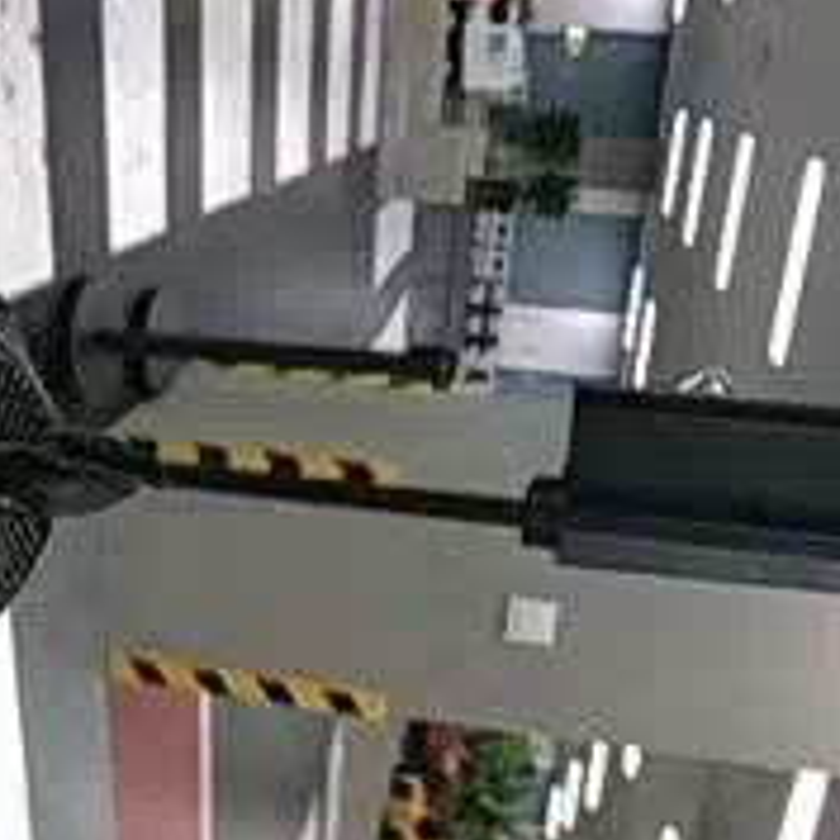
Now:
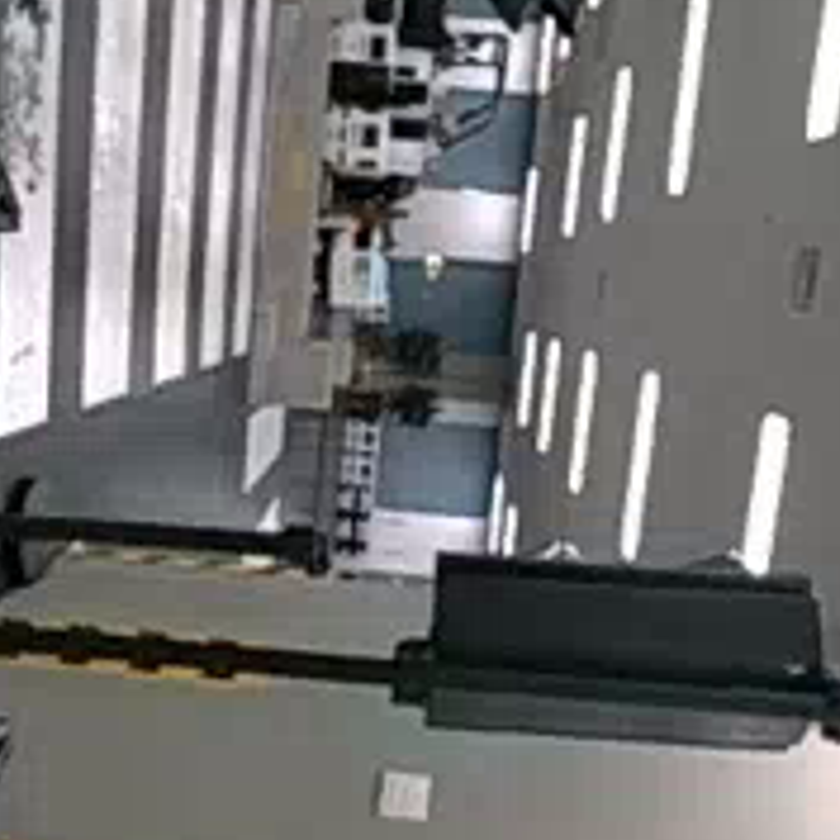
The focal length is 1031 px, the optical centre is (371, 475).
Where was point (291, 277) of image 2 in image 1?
[422, 57]
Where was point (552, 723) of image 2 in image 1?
[693, 568]
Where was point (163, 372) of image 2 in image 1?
[287, 169]
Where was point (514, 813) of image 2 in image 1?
[644, 642]
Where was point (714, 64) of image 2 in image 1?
out of view
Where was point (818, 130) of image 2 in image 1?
out of view
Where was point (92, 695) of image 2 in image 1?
[215, 512]
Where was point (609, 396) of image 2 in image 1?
[766, 185]
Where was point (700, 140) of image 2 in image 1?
out of view
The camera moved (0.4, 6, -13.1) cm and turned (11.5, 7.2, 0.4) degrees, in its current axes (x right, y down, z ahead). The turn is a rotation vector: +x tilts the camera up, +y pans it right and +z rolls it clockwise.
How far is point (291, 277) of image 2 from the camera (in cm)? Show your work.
Same point in image 1: (422, 57)
Lens distortion: small
Without the rotation = (422, 57) rotated by (-11.5, -7.2, -0.4) degrees = (291, 282)
Disparity in y = 282 - 277 = 5 px, too small to triangulate
Depth by eye ~ 759.4 cm
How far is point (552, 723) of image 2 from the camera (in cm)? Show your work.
Same point in image 1: (693, 568)
Lens distortion: small
Without the rotation = (693, 568) rotated by (-11.5, -7.2, -0.4) degrees = (566, 775)
Disparity in y = 775 - 723 = 52 px
Pixels from centre = 775 - 475 = 300 px
Depth = (focal length * move down - pixels from centre * move ahead) / disparity = (1031 * 6 - 300 * (-13.1)) / 52 = (6186 - (-3930)) / 52 = 10116 / 52 = 194.5 cm
